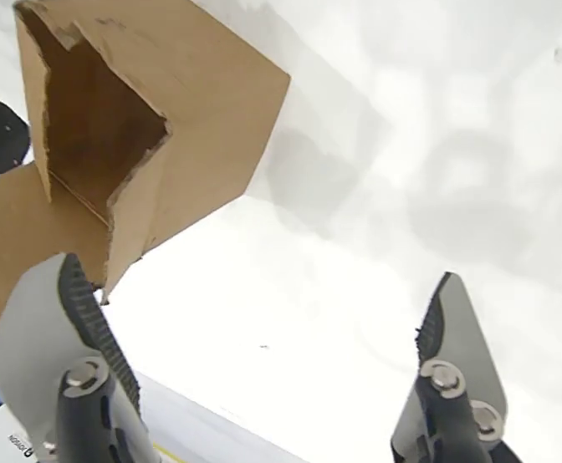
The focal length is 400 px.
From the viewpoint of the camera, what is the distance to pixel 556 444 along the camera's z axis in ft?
0.665

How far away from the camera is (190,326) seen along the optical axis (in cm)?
37.4

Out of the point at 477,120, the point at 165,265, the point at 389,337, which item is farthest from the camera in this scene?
the point at 165,265

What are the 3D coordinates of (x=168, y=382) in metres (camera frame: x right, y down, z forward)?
(-0.136, 0.181, 0.467)

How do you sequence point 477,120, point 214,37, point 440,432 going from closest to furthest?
1. point 440,432
2. point 477,120
3. point 214,37

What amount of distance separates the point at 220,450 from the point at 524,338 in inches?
102.09

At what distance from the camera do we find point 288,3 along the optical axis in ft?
0.607

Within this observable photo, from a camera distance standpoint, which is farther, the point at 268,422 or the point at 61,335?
the point at 268,422

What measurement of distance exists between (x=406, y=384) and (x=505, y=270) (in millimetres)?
108

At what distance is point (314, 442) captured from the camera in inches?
13.62

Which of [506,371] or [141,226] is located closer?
[141,226]

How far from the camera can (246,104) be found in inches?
7.14

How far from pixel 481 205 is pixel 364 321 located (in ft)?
0.342

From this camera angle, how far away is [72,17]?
163mm

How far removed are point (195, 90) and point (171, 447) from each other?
3334 millimetres

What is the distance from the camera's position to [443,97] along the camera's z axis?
0.165m

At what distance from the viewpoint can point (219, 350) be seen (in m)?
0.363

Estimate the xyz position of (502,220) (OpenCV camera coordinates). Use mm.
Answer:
(96, -5, 172)

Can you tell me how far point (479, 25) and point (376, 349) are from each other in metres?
0.181

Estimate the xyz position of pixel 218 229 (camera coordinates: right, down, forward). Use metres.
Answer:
(-0.044, -0.001, 0.284)

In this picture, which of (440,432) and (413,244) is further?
(413,244)

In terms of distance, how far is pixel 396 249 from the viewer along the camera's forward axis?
0.210 meters

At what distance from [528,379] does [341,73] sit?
17.9 cm
